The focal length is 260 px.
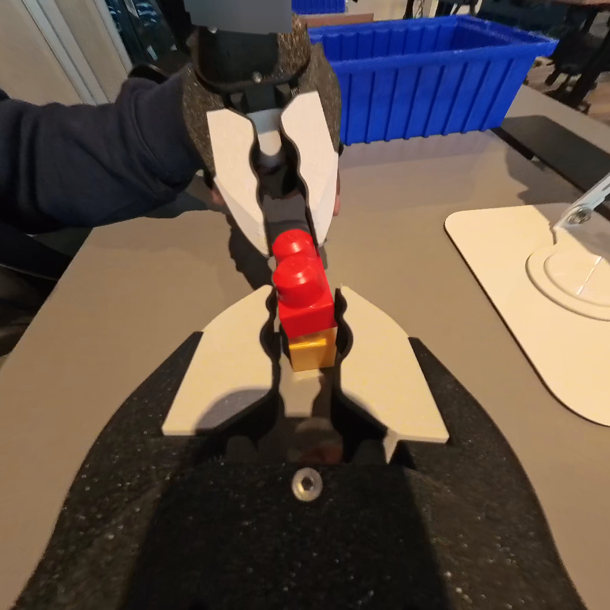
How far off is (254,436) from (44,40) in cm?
350.4

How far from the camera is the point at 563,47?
175.6cm

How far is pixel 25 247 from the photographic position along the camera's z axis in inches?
10.30

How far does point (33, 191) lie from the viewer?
0.28m

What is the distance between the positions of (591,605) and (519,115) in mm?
634

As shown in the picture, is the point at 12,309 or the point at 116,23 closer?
the point at 12,309

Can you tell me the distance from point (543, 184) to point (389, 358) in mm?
401

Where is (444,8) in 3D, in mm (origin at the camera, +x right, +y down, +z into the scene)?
(1538, -3266, 2819)

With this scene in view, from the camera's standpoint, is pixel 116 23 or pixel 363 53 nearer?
pixel 363 53

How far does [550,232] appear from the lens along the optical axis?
26.5 centimetres

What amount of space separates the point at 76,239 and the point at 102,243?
5.4 cm

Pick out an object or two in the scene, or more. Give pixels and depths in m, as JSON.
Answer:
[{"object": "red block", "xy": [305, 303], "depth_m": 0.130}, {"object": "blue bin", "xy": [429, 82], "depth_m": 0.361}, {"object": "yellow block", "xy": [312, 353], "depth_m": 0.168}]

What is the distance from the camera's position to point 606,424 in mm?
160

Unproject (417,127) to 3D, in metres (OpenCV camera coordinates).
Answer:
(0.180, -0.283, 0.408)

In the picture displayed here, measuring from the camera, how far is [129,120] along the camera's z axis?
24.8 cm

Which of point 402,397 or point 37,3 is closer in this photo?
point 402,397

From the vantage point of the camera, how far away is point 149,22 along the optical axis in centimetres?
313.6

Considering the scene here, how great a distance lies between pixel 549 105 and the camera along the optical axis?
47.6 cm
